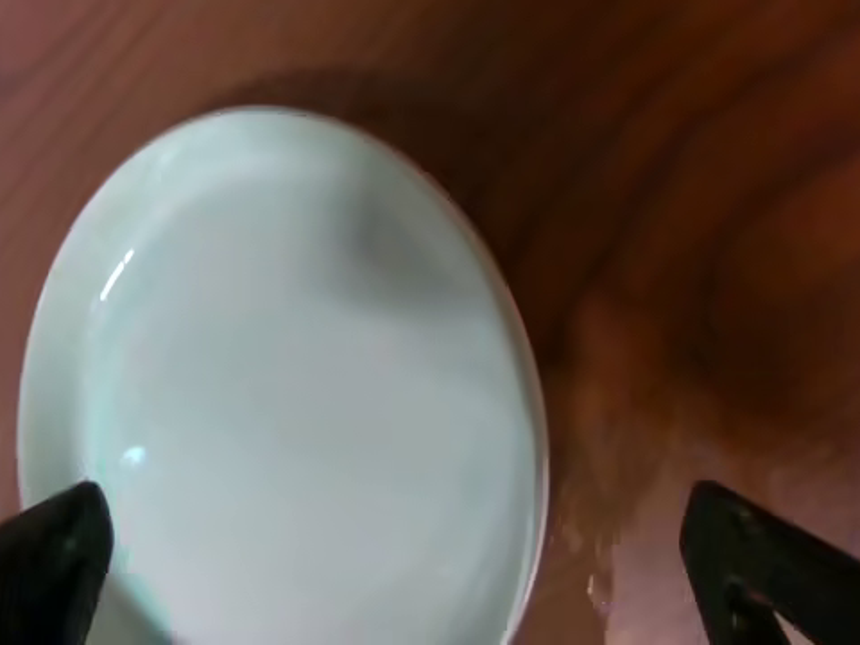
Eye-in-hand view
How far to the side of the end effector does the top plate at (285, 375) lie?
Left 3cm
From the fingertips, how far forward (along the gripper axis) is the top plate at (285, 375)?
8cm
